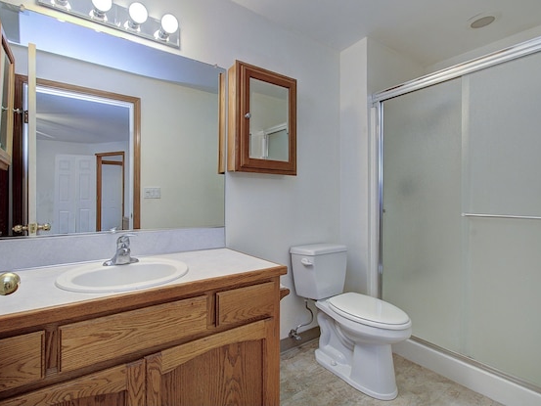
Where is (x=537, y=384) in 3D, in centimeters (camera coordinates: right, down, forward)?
(135, 92, 149)

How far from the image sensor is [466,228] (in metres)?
1.92

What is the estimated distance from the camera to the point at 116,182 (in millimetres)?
1333

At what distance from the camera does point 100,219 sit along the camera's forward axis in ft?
4.23

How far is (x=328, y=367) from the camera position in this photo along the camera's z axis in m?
1.79

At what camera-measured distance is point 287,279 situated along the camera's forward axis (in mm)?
1968

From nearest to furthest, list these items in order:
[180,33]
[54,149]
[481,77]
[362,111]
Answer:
[54,149] < [180,33] < [481,77] < [362,111]

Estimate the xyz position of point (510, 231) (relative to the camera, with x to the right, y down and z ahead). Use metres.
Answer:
(1.48, 0.18, 1.82)

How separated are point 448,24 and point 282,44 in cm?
117

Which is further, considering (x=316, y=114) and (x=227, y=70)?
(x=316, y=114)

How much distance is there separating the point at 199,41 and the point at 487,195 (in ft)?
6.57

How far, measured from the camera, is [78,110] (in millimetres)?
1247

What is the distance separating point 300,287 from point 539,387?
127 centimetres

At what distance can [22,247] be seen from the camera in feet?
3.62

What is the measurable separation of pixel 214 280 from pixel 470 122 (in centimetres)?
190

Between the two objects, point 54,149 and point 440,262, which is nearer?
point 54,149

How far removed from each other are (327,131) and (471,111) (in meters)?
0.91

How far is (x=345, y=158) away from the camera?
2.28m

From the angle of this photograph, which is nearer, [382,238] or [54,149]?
[54,149]

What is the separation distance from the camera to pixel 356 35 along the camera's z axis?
6.88 feet

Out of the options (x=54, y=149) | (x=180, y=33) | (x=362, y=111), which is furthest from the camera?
(x=362, y=111)

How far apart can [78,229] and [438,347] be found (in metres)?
2.22

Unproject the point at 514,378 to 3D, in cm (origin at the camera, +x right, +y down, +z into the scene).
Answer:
(128, 93, 155)
